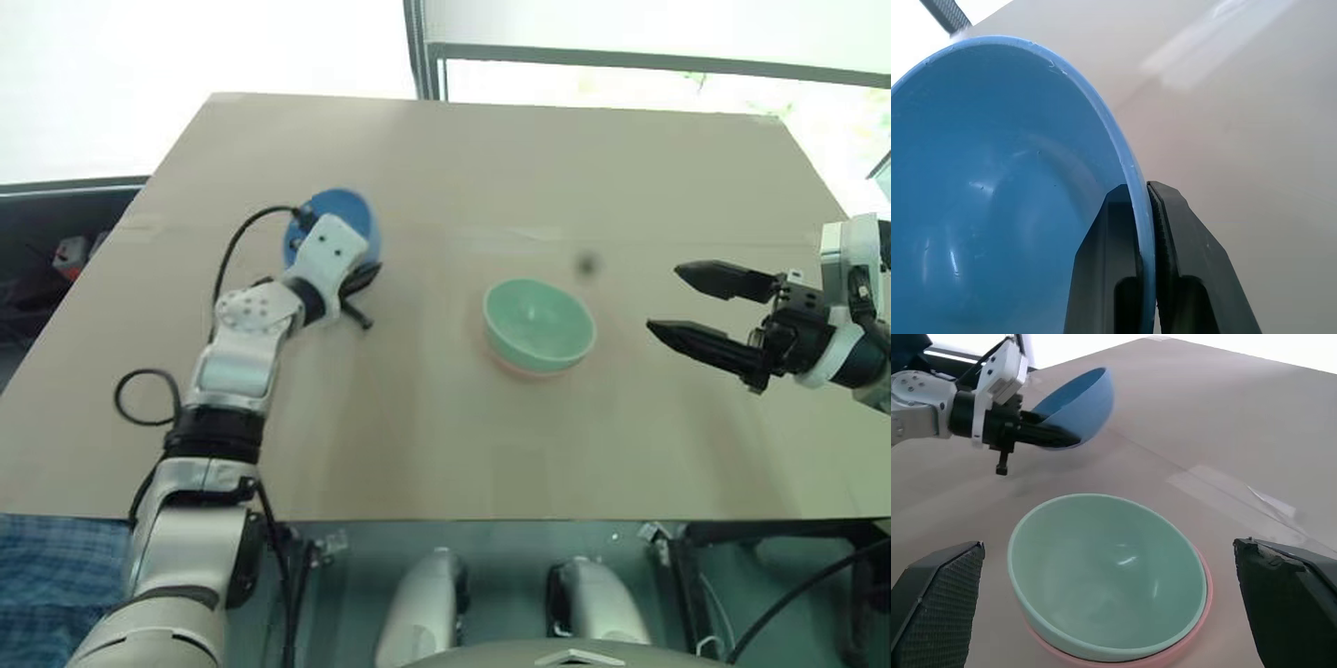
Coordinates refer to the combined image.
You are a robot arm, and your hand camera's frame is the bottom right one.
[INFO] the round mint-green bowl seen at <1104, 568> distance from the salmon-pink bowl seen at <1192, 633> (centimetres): 8.8
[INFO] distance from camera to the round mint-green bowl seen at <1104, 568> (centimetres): 29.0
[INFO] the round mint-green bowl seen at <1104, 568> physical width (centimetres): 12.7
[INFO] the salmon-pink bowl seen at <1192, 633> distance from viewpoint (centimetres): 22.2
